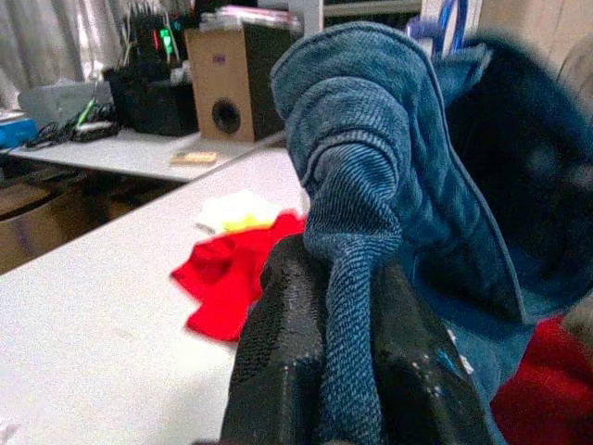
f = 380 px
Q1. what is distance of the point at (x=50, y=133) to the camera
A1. Roughly 138.2 cm from the viewpoint.

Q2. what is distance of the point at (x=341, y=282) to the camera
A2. Roughly 6.3 cm from the viewpoint.

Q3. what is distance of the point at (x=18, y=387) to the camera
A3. Roughly 39.8 cm from the viewpoint.

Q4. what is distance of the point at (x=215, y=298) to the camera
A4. Roughly 50.7 cm from the viewpoint.

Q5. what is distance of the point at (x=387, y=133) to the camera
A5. Roughly 8.0 cm from the viewpoint.

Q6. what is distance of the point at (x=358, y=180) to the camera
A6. Roughly 7.1 cm from the viewpoint.

